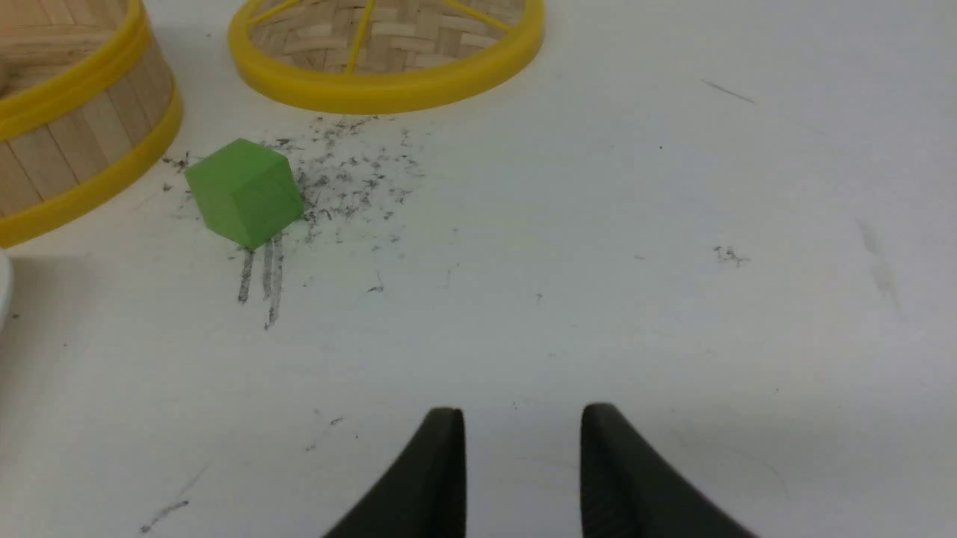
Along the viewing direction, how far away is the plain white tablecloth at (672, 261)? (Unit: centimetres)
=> 31.4 cm
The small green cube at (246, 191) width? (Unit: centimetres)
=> 5.0 cm
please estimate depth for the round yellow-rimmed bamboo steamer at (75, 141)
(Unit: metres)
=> 0.336 m
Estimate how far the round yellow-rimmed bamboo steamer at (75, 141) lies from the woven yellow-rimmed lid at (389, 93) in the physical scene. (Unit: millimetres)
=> 165 mm
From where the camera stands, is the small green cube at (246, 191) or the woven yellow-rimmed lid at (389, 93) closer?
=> The small green cube
